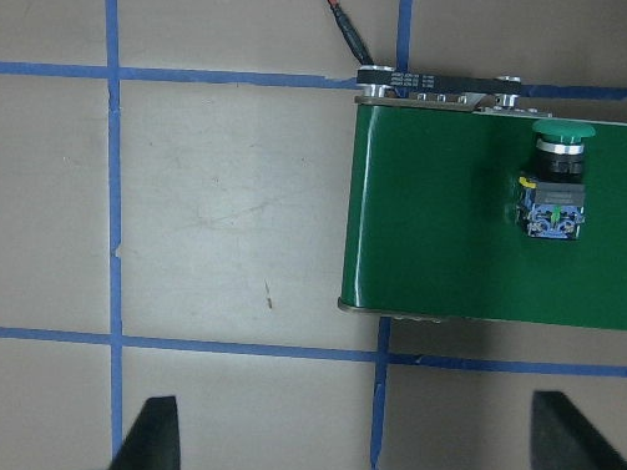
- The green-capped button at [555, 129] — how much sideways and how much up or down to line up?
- 15.0 cm right / 7.8 cm up
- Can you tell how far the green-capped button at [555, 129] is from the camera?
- 38.0 cm
